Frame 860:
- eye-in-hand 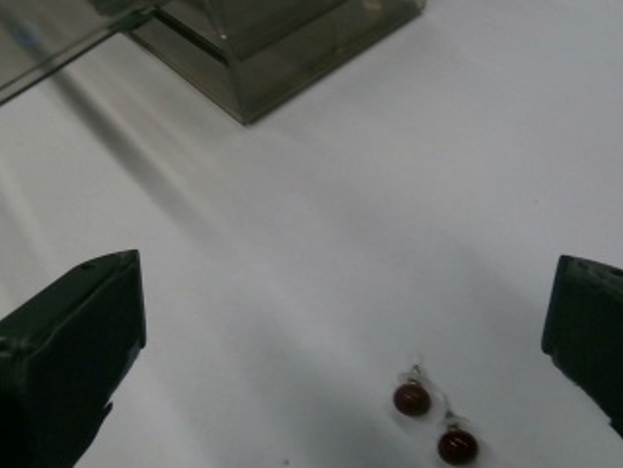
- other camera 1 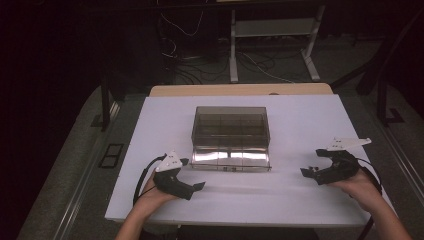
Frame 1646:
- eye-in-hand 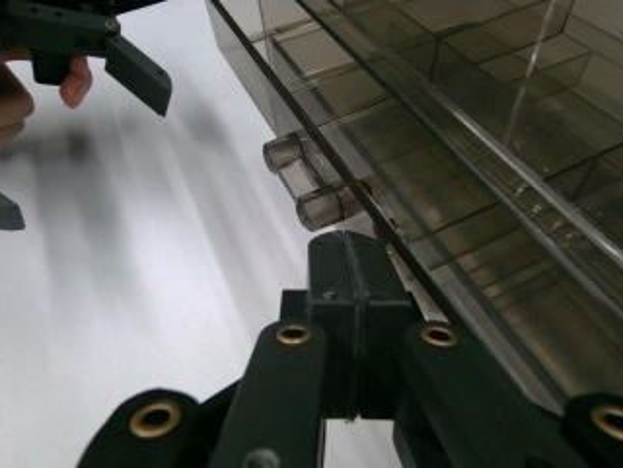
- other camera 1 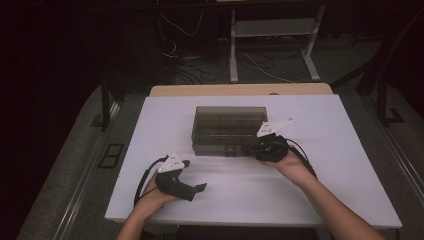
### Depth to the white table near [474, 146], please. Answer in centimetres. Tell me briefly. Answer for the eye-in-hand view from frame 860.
The depth of the white table near [474, 146] is 19.1 cm.

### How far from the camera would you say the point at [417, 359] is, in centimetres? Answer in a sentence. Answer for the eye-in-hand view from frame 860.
The distance between the lens and the point at [417, 359] is 14.2 cm.

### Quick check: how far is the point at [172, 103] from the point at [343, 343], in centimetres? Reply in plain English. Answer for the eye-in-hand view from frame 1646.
Straight-line distance, the point at [172, 103] to the point at [343, 343]: 27.6 cm.

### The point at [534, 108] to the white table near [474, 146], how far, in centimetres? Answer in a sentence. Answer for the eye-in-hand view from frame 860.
The real-world distance between the point at [534, 108] and the white table near [474, 146] is approximately 4.0 cm.

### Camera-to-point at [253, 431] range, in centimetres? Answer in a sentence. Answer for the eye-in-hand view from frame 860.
Along the camera's viewing axis, the point at [253, 431] is 13.4 cm out.

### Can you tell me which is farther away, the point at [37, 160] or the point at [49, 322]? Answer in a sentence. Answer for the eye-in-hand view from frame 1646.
Given the point at [37, 160] and the point at [49, 322], the farther one from the lens is the point at [37, 160].

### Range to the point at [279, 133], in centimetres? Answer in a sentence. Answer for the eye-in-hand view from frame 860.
From the look of it, the point at [279, 133] is 20.5 cm from the camera.

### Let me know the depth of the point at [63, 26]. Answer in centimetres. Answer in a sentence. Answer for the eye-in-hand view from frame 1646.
Relative to the camera, the point at [63, 26] sits at a depth of 20.2 cm.

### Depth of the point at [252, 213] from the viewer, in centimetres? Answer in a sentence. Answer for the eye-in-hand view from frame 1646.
From where the picture was taken, the point at [252, 213] is about 23.4 cm away.

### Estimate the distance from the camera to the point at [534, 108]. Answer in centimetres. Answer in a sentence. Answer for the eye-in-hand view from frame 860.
The range from the camera to the point at [534, 108] is 20.2 cm.

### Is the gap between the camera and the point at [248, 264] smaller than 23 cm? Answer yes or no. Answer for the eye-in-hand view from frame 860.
Yes.

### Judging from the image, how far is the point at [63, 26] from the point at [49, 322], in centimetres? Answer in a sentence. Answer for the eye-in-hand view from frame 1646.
The estimated distance from the point at [49, 322] to the point at [63, 26] is 14.6 cm.

